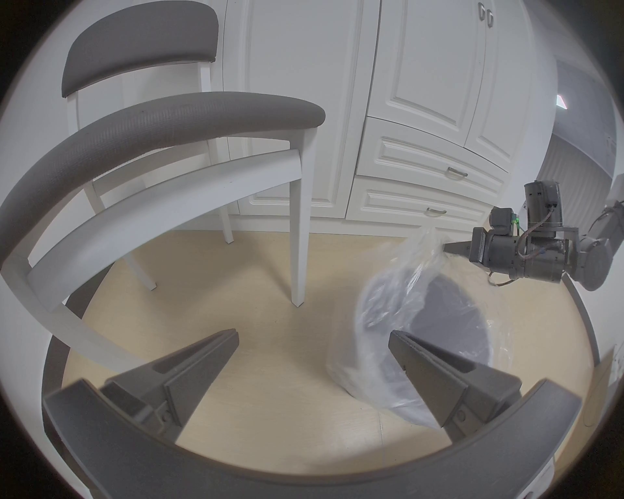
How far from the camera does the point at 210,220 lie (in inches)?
24.38

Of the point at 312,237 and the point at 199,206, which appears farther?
the point at 312,237

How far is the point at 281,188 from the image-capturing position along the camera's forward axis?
547 mm

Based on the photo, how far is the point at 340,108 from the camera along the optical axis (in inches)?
14.78

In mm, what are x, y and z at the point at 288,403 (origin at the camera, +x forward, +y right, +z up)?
(274, -50, -323)

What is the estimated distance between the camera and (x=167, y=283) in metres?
0.446

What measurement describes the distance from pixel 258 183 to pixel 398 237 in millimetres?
712

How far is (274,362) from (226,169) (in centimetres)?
38.9

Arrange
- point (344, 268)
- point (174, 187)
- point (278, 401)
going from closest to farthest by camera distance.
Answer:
point (174, 187) → point (278, 401) → point (344, 268)

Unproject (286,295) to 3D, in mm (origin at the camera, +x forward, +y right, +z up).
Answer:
(473, -73, -130)

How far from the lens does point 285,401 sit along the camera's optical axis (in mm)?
278

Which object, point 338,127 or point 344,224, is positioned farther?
point 344,224

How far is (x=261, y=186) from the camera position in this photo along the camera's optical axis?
0.563 ft

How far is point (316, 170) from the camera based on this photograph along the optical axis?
0.504 metres

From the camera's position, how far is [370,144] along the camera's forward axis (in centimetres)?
43.7

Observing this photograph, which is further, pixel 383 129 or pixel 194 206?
pixel 383 129

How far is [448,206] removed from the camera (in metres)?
0.590

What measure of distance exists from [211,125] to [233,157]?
45.7 centimetres

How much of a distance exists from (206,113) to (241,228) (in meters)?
0.615

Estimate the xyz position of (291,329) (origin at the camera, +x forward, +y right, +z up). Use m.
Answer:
(0.401, -0.052, -0.201)

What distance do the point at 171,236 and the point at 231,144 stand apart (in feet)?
1.603

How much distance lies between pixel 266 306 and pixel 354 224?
455mm

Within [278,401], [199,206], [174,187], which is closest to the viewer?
[174,187]
